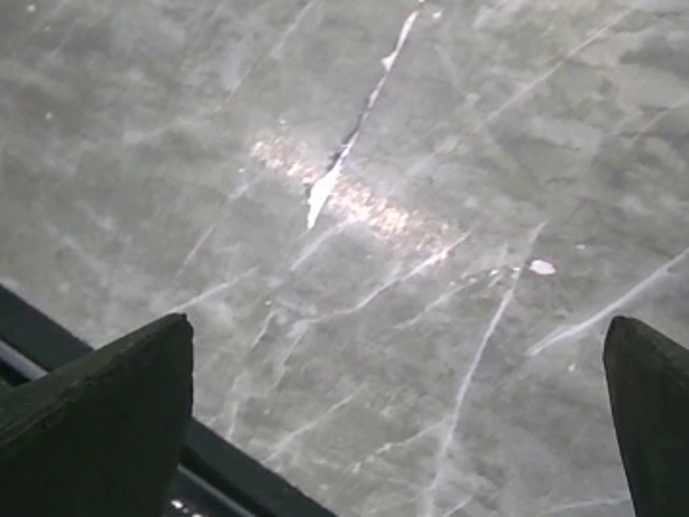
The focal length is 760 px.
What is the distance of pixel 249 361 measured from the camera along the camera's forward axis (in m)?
0.317

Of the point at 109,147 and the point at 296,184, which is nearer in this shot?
the point at 296,184

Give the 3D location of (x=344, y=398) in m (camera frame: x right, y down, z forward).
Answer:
(0.000, 0.055, 0.304)

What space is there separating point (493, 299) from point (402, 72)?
0.292 ft

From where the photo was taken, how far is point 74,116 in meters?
0.327

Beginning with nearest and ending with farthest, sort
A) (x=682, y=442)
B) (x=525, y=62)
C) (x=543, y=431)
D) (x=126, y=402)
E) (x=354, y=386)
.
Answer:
(x=682, y=442), (x=126, y=402), (x=525, y=62), (x=543, y=431), (x=354, y=386)

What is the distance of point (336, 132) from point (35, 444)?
20.5 centimetres

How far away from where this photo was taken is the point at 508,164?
0.264 m

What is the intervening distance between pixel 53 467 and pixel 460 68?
0.204 metres

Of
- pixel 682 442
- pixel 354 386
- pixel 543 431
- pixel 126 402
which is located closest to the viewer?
pixel 682 442

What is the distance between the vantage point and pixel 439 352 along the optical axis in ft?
0.938

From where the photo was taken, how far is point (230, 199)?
1.007ft

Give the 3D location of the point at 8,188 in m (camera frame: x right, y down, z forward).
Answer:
(-0.146, -0.031, 0.346)

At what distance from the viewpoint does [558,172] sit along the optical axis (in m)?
0.258

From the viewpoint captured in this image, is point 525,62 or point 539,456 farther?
point 539,456

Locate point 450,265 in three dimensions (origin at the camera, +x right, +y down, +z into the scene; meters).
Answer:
(0.039, 0.002, 0.278)

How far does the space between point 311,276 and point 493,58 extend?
108 millimetres

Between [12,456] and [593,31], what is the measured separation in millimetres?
220

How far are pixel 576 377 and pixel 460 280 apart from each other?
0.054 metres

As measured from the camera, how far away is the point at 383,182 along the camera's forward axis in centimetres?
28.2

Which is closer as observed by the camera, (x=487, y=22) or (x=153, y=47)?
(x=487, y=22)

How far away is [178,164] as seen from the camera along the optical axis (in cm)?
31.3

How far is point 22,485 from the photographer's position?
9.4cm
